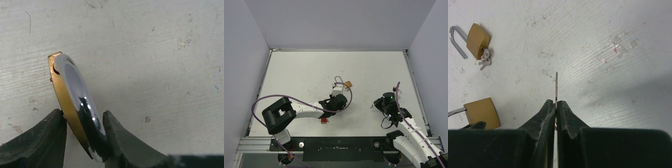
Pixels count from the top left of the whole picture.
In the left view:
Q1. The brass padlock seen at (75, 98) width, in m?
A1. 0.018 m wide.

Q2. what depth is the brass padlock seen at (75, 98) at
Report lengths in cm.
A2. The brass padlock seen at (75, 98) sits about 12.4 cm away.

